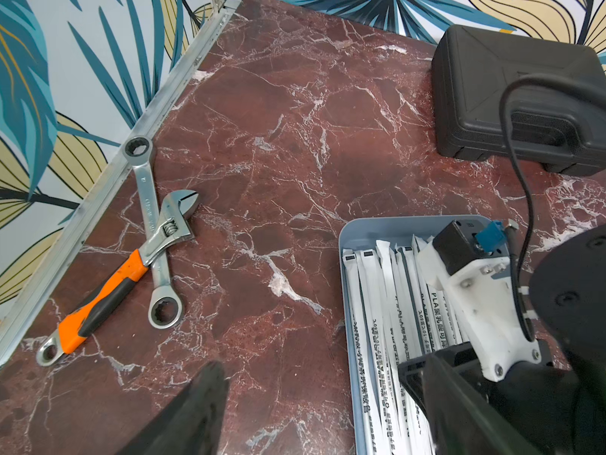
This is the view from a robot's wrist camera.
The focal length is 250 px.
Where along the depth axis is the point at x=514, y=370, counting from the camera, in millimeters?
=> It's 144 millimeters away.
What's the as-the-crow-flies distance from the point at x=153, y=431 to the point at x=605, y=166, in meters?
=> 0.517 meters or so.
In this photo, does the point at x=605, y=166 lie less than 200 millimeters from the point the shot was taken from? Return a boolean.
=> false
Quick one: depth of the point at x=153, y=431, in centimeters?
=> It's roughly 6.8 centimeters from the lens.
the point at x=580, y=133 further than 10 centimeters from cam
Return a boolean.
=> true
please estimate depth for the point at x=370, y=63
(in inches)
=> It's 16.4 inches away.
